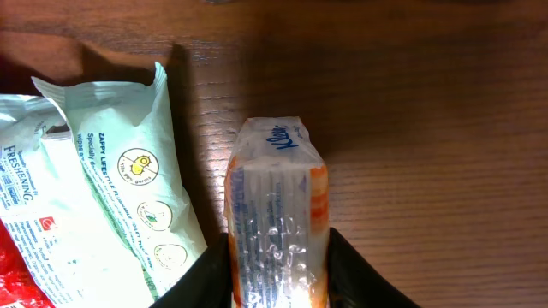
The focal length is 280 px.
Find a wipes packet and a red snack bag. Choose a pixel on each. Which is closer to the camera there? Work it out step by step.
Wipes packet: at (276, 200), depth ≈ 6.9 cm
Red snack bag: at (21, 294), depth ≈ 11.7 cm
Depths: 6.9 < 11.7
Answer: wipes packet
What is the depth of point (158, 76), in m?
0.099
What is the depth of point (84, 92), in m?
0.099
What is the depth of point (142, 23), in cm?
10.3
